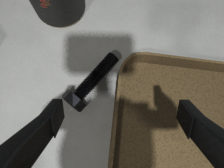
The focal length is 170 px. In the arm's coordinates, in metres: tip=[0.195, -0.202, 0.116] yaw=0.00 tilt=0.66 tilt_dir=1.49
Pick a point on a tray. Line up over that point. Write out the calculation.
Tray: at (157, 109)
Where the gripper would land if lowered straight down: (113, 114)
Gap right in the picture ~ 0.054 m
Gap up in the picture ~ 0.007 m
Picture right, in the arm's axes = (cos(yaw), sin(yaw)) = (cos(0.00), sin(0.00)) = (1.000, 0.000)
Picture up, in the arm's axes = (-sin(yaw), cos(yaw)) = (0.000, 1.000)
Move = gap right * picture right + gap up * picture up = 0.054 * (1.000, 0.000) + 0.007 * (0.000, 1.000) = (0.054, 0.007) m
New position = tip + move = (0.195, -0.202) + (0.054, 0.007) = (0.249, -0.195) m
Distance to move = sqrt(0.054**2 + 0.007**2) = 0.054 m
Already lined up (within 0.02 m)? 0.054 >= 0.02, so no
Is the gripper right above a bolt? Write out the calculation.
Bolt: at (89, 82)
Where the gripper would land if lowered straight down: (113, 114)
Gap right in the picture ~ -0.027 m
Gap up in the picture ~ 0.034 m
Picture right, in the arm's axes = (cos(yaw), sin(yaw)) = (cos(0.00), sin(0.00)) = (1.000, 0.000)
Picture up, in the arm's axes = (-sin(yaw), cos(yaw)) = (0.000, 1.000)
Move = gap right * picture right + gap up * picture up = -0.027 * (1.000, 0.000) + 0.034 * (0.000, 1.000) = (-0.027, 0.034) m
New position = tip + move = (0.195, -0.202) + (-0.027, 0.034) = (0.168, -0.168) m
Distance to move = sqrt((-0.027)**2 + 0.034**2) = 0.043 m
Lined up (within 0.02 m)? 0.043 >= 0.02, so no
